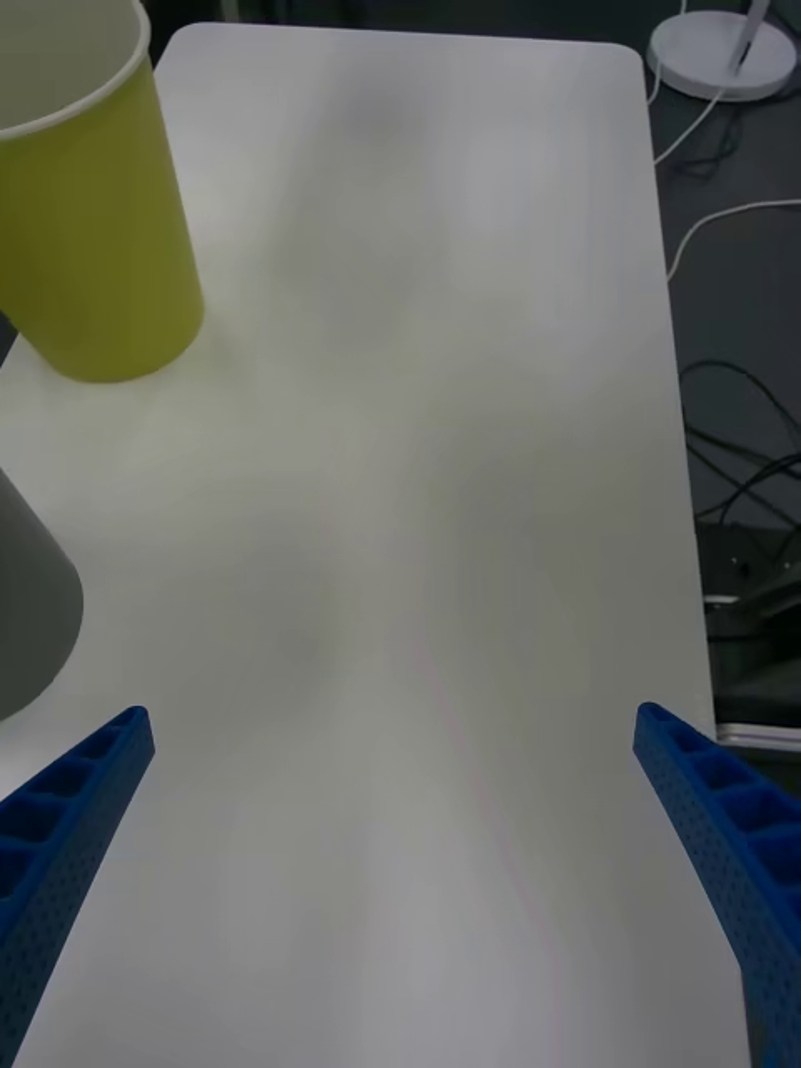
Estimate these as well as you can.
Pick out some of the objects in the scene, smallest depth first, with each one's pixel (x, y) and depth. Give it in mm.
1. yellow-green paper cup: [99, 271]; 475 mm
2. black cable: [743, 453]; 1464 mm
3. black cable: [706, 166]; 1983 mm
4. white round stand base: [691, 52]; 2199 mm

